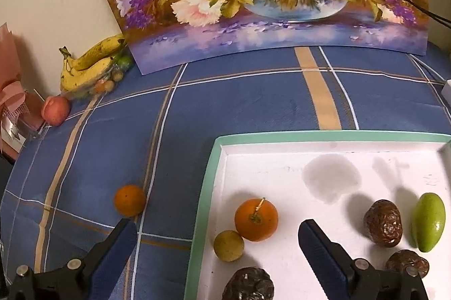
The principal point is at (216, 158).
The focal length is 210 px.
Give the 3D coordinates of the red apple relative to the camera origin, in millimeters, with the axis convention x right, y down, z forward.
[-388, -130, 378]

